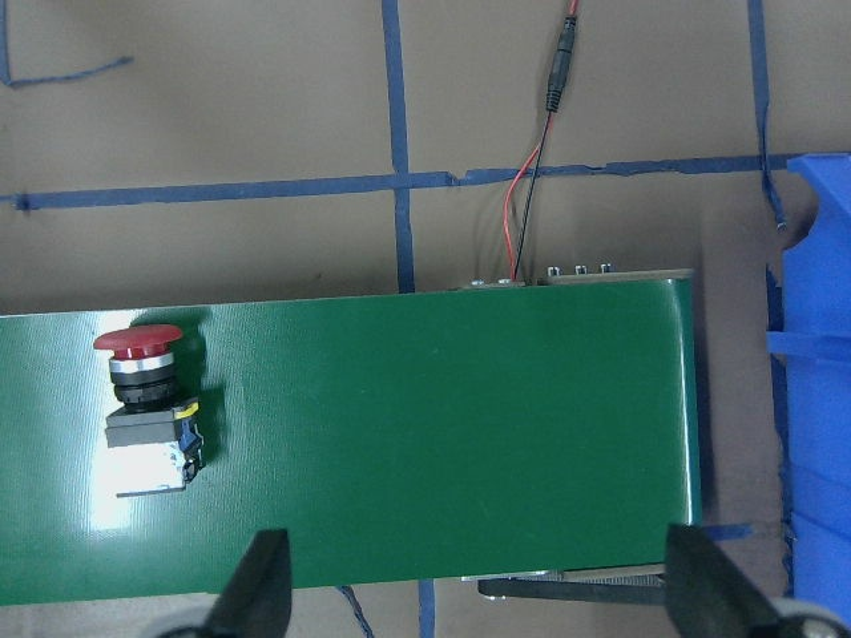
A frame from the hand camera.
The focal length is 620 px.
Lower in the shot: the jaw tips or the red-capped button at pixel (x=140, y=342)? The jaw tips.
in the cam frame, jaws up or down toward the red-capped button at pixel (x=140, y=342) Up.
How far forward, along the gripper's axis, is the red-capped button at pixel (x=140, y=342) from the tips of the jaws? 147 mm.
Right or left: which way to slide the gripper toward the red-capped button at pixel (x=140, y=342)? Left.
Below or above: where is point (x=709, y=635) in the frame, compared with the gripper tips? Below.
